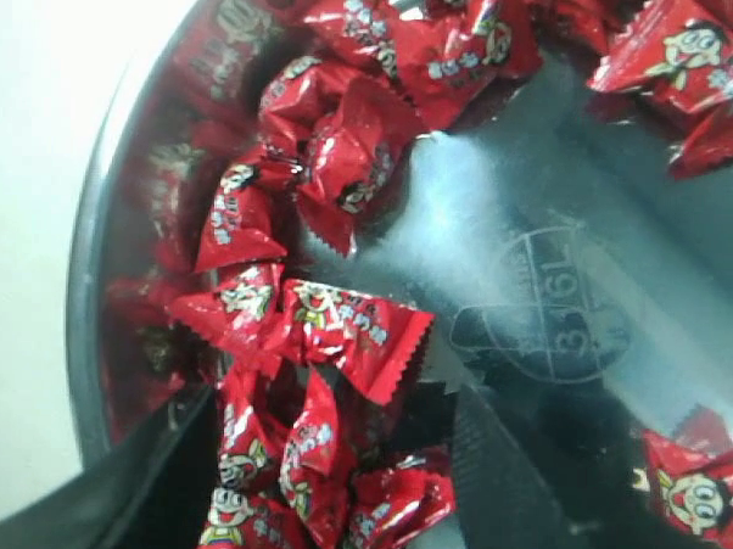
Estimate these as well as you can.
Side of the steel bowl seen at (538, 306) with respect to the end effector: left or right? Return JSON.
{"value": "right"}
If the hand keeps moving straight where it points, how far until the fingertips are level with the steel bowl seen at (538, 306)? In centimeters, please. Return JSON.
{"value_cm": 3.4}
